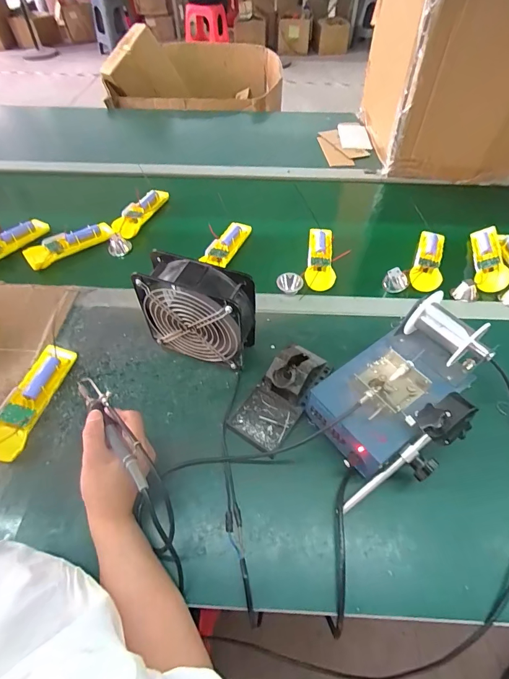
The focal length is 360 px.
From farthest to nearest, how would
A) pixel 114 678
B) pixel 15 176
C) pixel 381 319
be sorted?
pixel 15 176
pixel 381 319
pixel 114 678

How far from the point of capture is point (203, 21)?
2.174 metres

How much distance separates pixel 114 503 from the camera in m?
0.347

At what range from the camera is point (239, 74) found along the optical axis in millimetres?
1273

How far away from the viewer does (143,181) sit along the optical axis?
0.793 metres

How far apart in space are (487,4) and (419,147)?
23.9 cm

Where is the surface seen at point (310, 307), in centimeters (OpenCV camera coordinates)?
(9.2, -5.3, 59.4)

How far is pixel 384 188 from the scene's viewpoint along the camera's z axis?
852 mm

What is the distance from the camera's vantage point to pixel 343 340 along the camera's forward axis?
0.559 meters

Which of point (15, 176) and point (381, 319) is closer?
point (381, 319)

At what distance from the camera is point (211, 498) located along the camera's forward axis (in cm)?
41.5

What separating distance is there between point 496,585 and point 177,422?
0.389m

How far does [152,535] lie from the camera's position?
368mm

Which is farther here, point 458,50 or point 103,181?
point 103,181

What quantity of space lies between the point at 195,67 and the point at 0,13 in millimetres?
899

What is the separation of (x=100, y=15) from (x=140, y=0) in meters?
0.389

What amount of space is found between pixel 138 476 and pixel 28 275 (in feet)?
1.407

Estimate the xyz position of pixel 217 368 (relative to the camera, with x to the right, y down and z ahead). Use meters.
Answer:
(-0.053, 0.042, 0.519)

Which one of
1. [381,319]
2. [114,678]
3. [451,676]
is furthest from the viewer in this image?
[451,676]

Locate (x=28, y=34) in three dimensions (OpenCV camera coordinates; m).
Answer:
(-0.968, -1.305, 1.540)

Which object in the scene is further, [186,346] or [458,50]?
[458,50]

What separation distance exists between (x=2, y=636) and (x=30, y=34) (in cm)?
215.9

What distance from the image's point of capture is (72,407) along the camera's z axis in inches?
18.10
